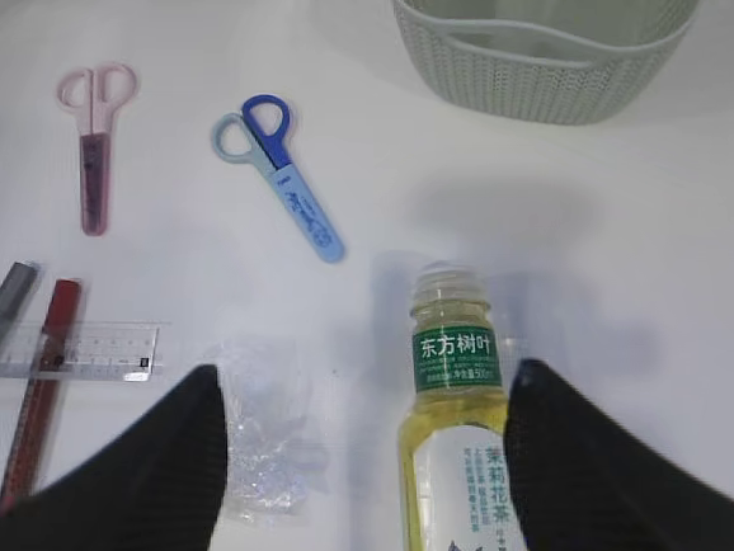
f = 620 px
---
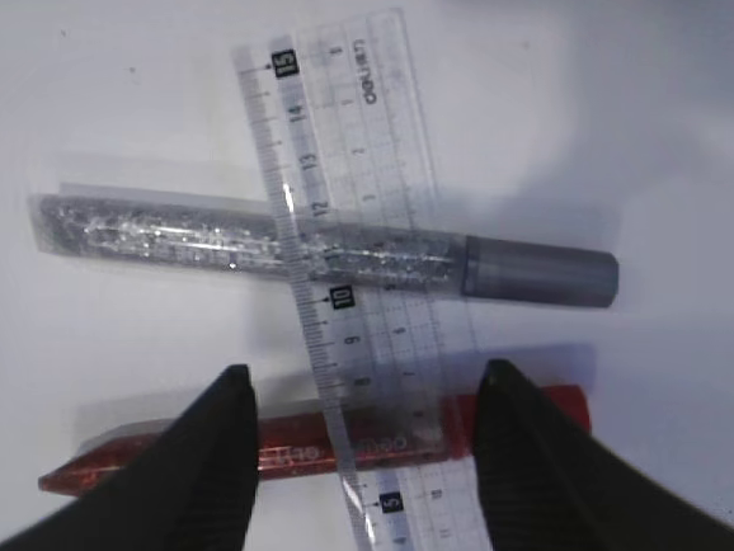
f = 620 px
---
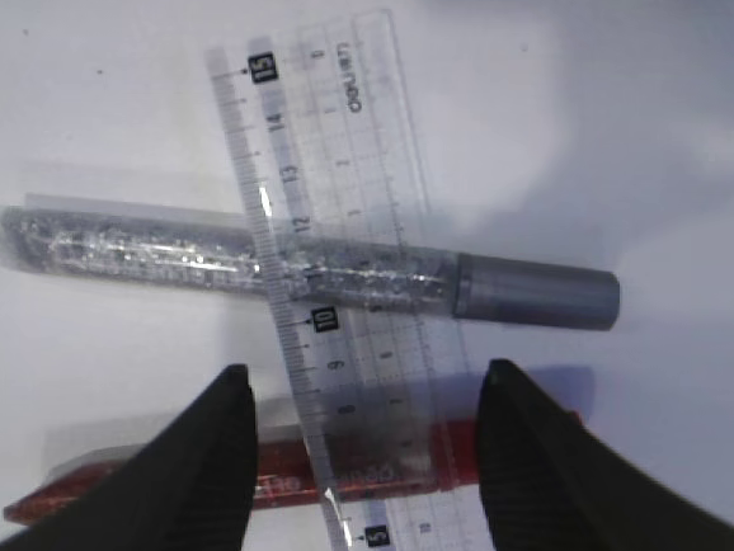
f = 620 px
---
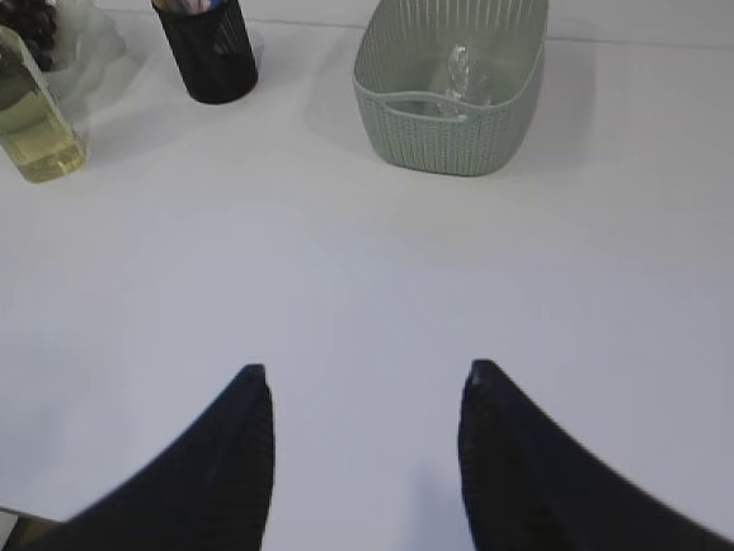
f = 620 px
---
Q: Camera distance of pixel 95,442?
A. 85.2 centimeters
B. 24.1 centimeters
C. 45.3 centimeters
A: C. 45.3 centimeters
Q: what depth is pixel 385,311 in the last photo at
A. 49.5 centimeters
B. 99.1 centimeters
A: A. 49.5 centimeters
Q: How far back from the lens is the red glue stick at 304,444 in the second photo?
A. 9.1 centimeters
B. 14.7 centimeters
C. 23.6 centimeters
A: B. 14.7 centimeters
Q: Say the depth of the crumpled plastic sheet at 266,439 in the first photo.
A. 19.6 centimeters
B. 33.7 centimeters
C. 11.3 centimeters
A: B. 33.7 centimeters
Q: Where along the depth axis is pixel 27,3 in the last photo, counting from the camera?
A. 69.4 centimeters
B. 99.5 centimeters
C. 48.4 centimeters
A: A. 69.4 centimeters
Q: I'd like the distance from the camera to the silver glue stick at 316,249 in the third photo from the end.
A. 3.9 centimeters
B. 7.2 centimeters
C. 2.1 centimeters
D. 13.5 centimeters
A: D. 13.5 centimeters
